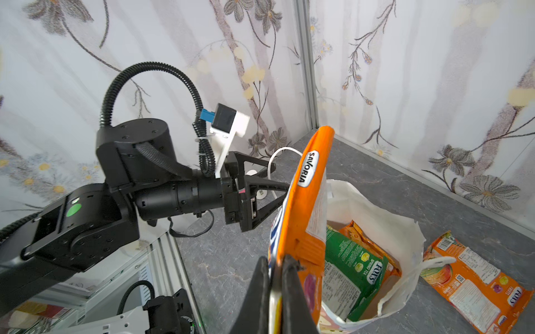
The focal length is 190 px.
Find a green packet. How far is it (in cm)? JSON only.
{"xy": [355, 270], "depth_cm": 34.1}
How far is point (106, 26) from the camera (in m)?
0.39
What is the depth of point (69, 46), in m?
0.37
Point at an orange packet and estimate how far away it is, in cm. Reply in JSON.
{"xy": [485, 295], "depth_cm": 37.6}
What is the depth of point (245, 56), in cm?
58.8
